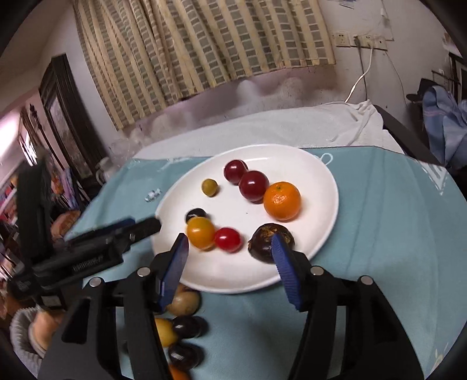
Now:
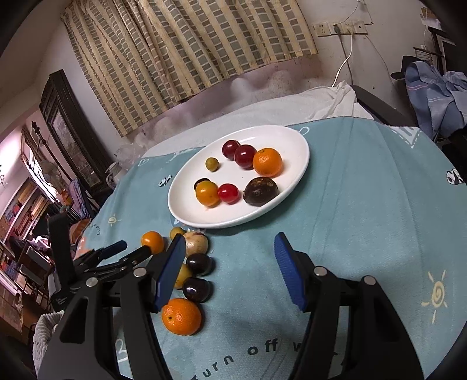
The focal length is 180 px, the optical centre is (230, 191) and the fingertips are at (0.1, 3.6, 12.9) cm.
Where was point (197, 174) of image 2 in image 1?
[191, 196]
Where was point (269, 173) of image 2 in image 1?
[284, 218]
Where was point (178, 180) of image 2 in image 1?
[168, 201]
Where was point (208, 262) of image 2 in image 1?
[199, 325]
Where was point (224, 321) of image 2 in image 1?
out of view
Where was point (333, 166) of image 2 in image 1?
[364, 217]
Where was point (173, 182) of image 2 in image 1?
[162, 203]
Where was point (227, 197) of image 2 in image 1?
[227, 245]
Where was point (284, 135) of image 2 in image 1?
[303, 162]
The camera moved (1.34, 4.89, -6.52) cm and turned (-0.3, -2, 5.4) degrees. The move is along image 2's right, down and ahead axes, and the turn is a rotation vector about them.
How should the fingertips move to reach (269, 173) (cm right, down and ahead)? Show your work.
Match in image 1: (284, 218)
Lens distortion: small
With the camera's turn undone = (284, 218) rotated by (0.3, 2, -5.4) degrees = (293, 212)
Disparity in y = 212 − 173 = 39 px
Pixels from centre = 212 − 191 = 21 px
Depth = (focal length × move down − pixels from centre × move ahead) / disparity = (180 × 4.89 − 21 × (-6.52)) / 39 = (880.2 − (-136.92)) / 39 = 1017.12 / 39 = 26.1 cm
Right of the camera = (x − centre x) × depth / focal length = (269 − 230) × 26.1 / 180 = 5.7 cm
Down from the camera = (y − centre y) × depth / focal length = (173 − 191) × 26.1 / 180 = -2.6 cm
From the fingertips = (right, down, depth) − fingertips = (5.7, -2.6, 26.1) − (0.1, 3.6, 12.9) = (5.6, -6.2, 13.2) cm
Would closing now pinch that exact spot? no
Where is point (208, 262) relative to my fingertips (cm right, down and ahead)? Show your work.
Match in image 1: (199, 325)
Lens distortion: too large to triangulate
Depth ≈ 20.0 cm
Right of the camera ≈ -2.6 cm
Down from the camera ≈ 8.4 cm
From the fingertips = (right, down, depth) − fingertips = (-2.6, 8.4, 20.0) − (0.1, 3.6, 12.9) = (-2.7, 4.8, 7.1) cm
Would closing now pinch that exact spot? no
